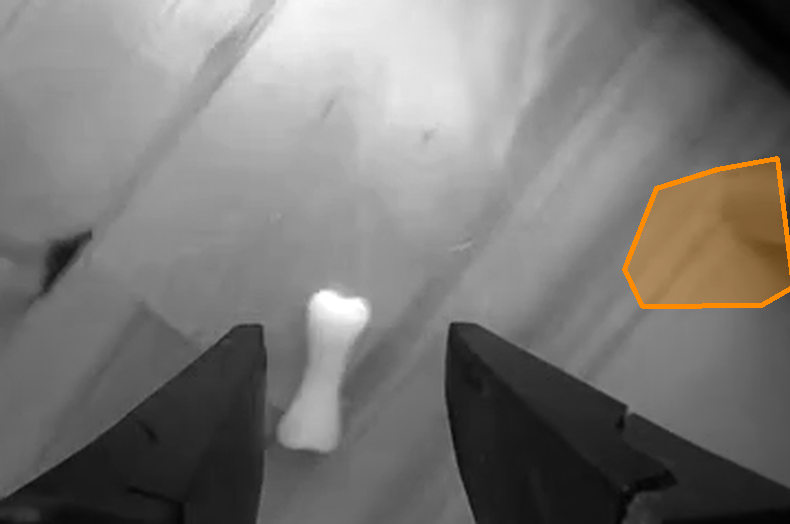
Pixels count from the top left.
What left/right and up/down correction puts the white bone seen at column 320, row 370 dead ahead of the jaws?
left 0.007 meters and down 0.004 meters
